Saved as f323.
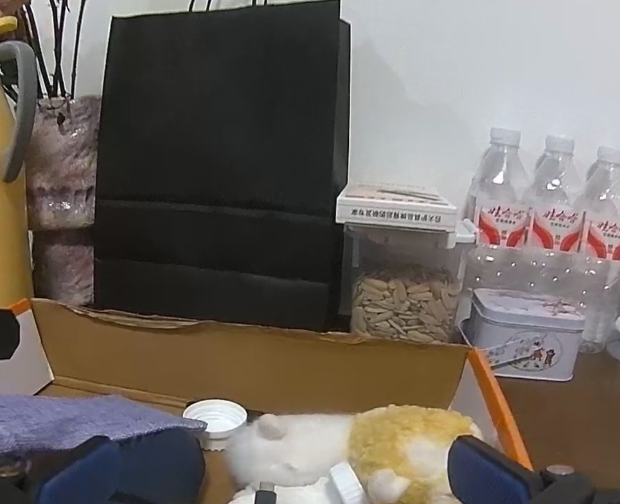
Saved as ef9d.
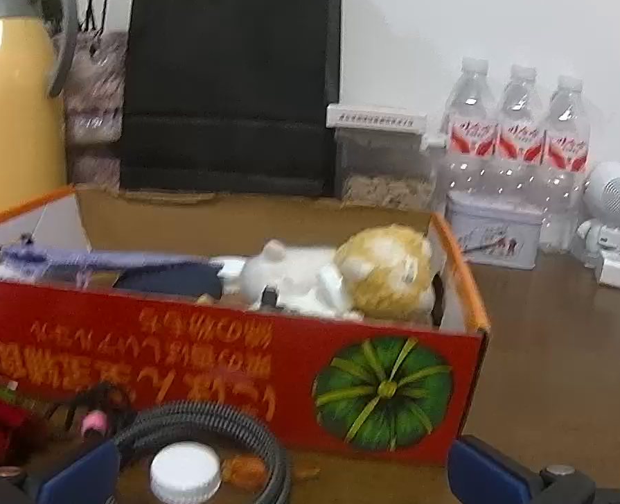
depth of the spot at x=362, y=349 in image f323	33 cm.
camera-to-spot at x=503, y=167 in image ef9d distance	59 cm.
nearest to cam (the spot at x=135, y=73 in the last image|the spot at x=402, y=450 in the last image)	The spot at x=402, y=450 in the last image.
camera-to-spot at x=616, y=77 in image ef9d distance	57 cm.
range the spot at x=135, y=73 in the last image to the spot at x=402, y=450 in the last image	54 cm.
